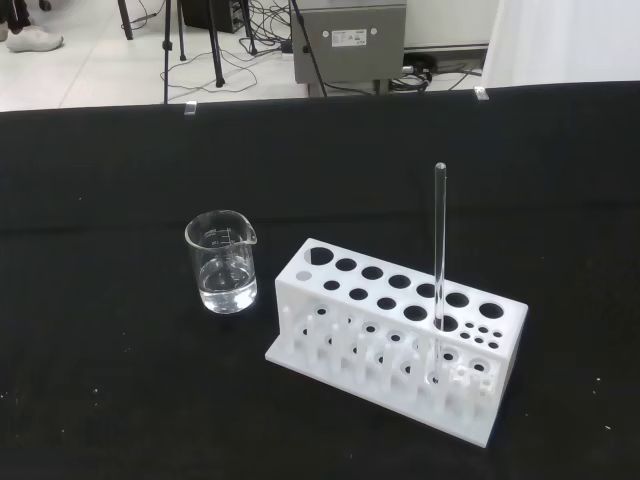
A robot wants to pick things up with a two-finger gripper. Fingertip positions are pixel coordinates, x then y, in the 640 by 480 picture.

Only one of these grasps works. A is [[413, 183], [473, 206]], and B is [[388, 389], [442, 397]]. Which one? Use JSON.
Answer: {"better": "A", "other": "misses"}

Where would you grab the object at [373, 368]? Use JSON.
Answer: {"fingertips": [[419, 191], [459, 194]]}

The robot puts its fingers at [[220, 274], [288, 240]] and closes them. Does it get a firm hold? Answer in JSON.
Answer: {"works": false, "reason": "finger_hits_object"}

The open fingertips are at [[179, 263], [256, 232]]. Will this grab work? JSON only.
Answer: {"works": true}

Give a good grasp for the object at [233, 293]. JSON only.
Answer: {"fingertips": [[179, 255], [263, 241]]}

